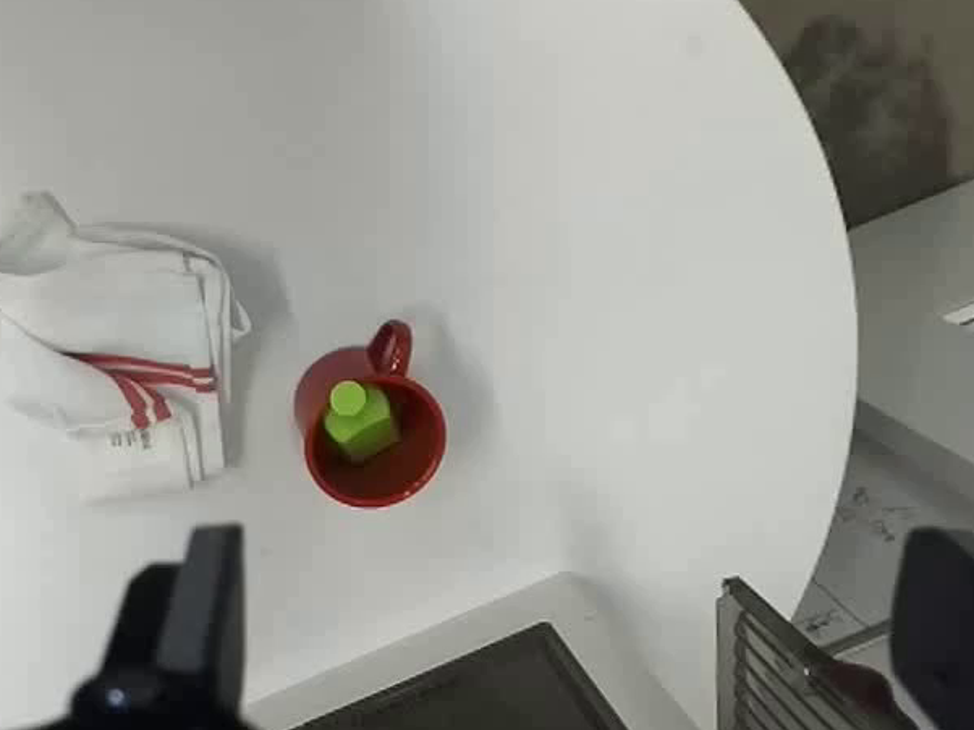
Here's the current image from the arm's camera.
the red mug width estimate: 9.6cm
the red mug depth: 82.6cm
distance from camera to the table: 76.5cm
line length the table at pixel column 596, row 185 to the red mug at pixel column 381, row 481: 24.4cm
